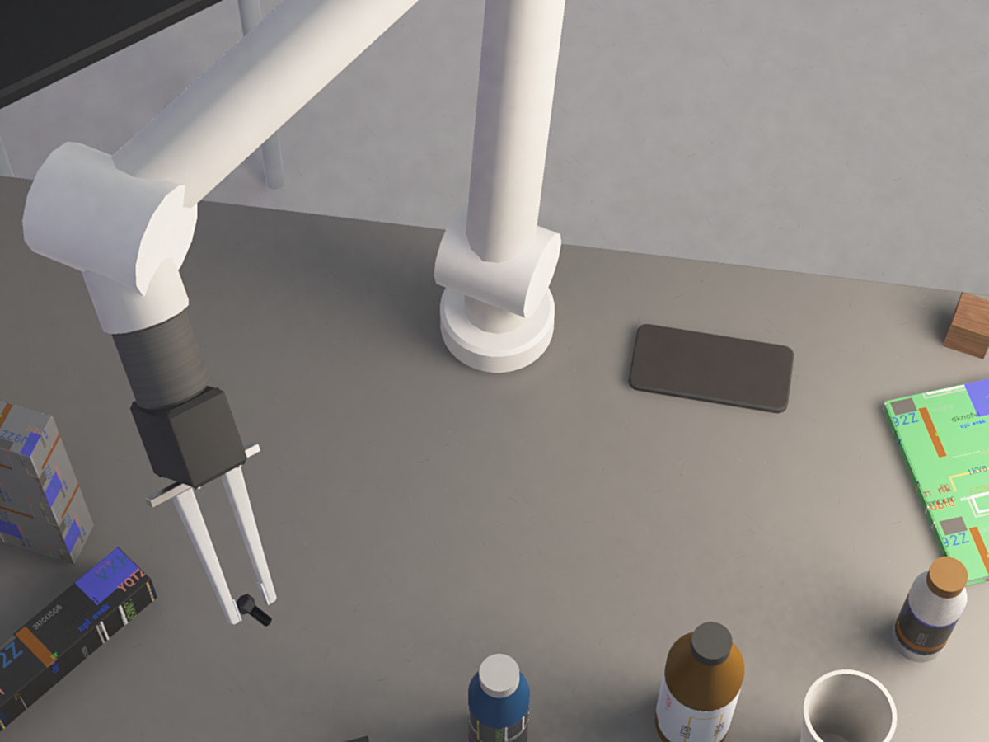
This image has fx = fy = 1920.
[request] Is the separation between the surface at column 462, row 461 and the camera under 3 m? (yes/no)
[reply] yes
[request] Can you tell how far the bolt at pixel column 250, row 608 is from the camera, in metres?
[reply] 1.36 m
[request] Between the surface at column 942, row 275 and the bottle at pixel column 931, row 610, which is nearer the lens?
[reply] the bottle at pixel column 931, row 610
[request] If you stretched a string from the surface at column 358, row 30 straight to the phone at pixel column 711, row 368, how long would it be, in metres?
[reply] 0.57 m
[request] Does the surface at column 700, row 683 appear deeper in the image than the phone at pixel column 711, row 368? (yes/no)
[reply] no
